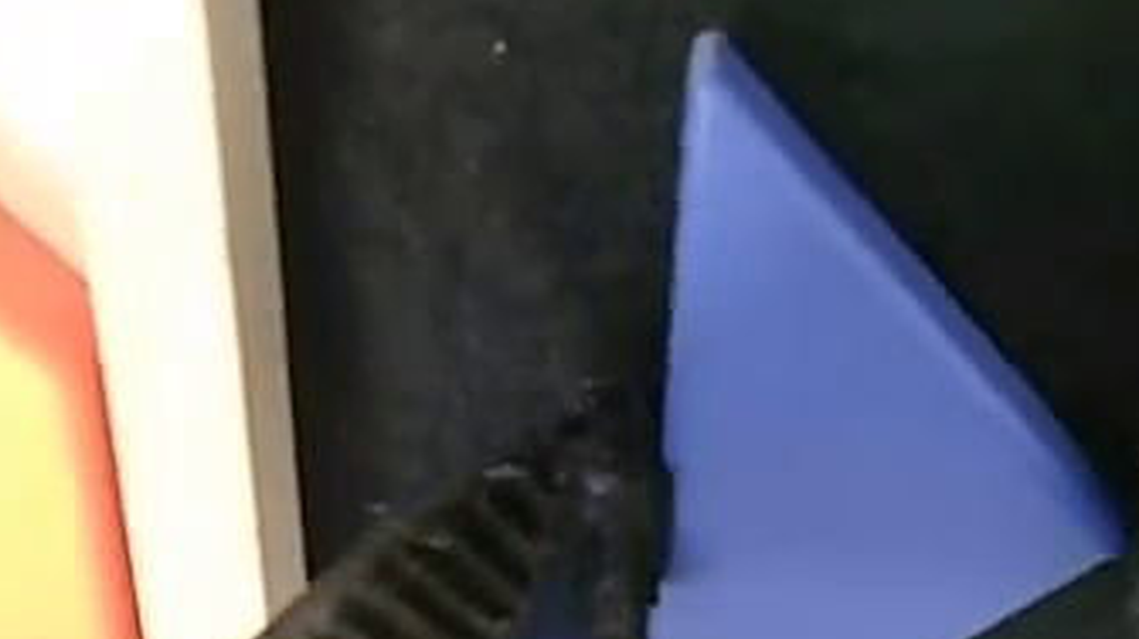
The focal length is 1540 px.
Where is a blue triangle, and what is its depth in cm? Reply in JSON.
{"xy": [885, 494], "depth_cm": 11.9}
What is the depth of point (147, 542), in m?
0.126
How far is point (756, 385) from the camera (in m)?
0.116
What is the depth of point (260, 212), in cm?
11.3
